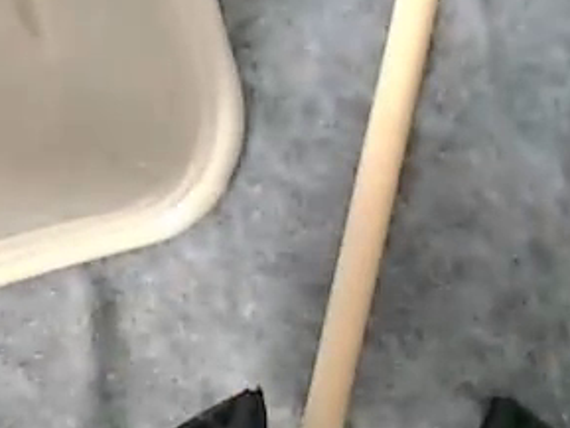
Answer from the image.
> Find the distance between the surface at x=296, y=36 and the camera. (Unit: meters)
0.128 m
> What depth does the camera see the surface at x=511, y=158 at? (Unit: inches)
4.7 in
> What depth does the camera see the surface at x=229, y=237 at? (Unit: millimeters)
134 mm
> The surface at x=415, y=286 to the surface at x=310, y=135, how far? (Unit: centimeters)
2.6 cm
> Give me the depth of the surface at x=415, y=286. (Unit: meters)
0.124 m
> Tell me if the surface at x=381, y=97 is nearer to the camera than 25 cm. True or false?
true
